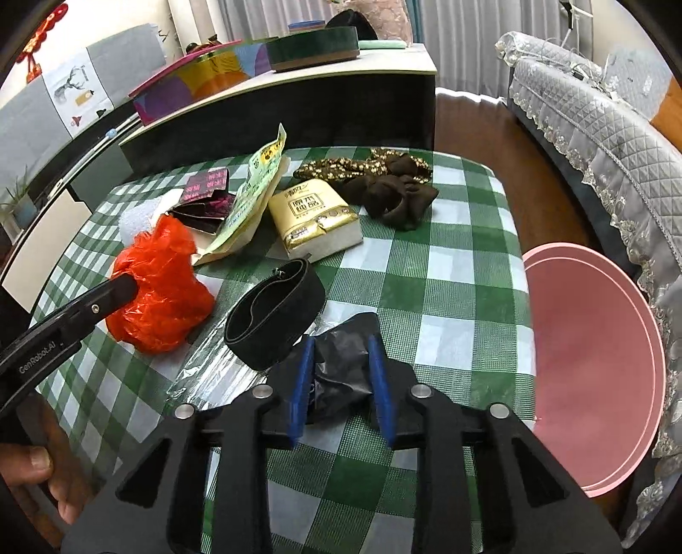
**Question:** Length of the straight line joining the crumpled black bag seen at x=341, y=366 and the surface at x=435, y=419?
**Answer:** It's about 5.4 centimeters.

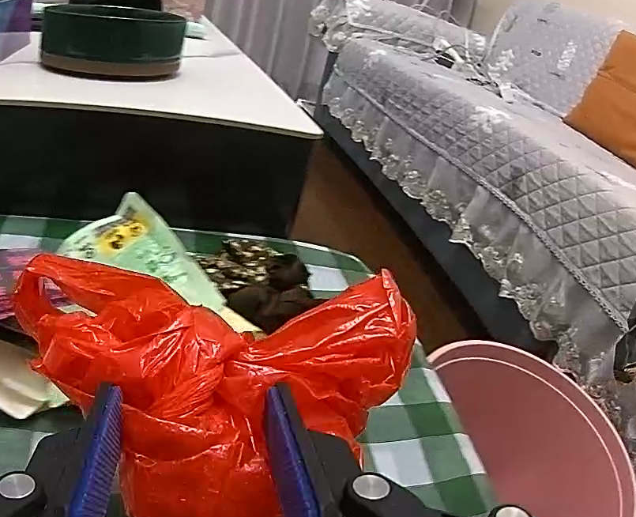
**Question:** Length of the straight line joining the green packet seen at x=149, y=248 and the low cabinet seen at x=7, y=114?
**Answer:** It's about 16.7 centimeters.

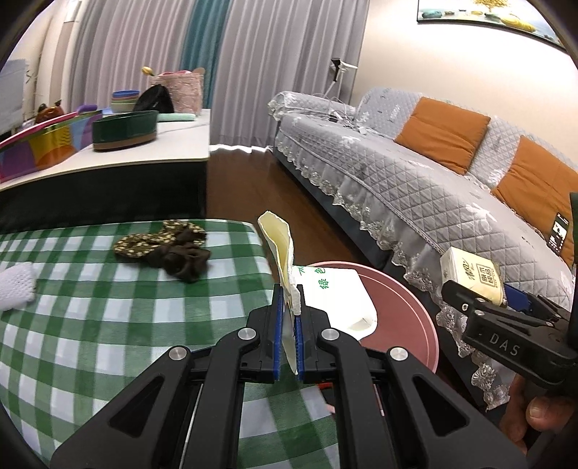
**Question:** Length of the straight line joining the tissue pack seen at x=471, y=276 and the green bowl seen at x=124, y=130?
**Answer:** It's about 50.7 centimeters.

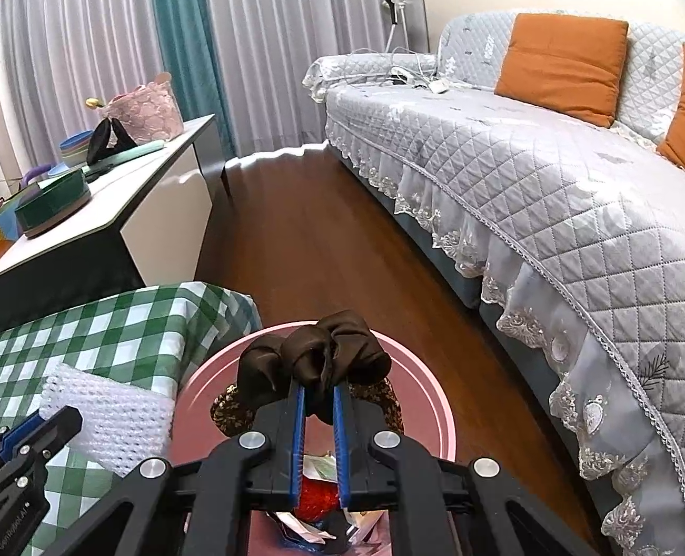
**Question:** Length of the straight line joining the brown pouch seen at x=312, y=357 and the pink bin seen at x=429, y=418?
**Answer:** It's about 19.8 centimeters.

